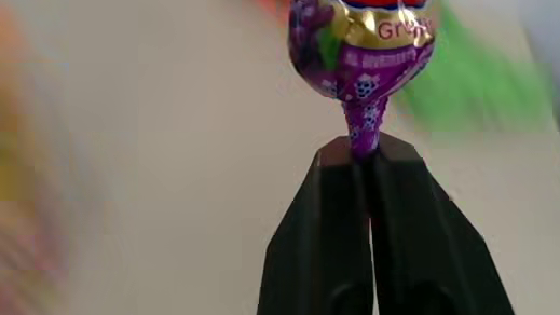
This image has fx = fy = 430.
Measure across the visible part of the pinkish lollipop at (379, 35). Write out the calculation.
Real size ≈ 3.0 cm
Edge pixels: (309, 83), (433, 0)
Apparent size = √((433 − 309)² + (83 − 0)²) = 149 px
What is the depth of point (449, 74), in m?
0.493
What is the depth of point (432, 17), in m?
0.084
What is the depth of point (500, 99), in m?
0.512
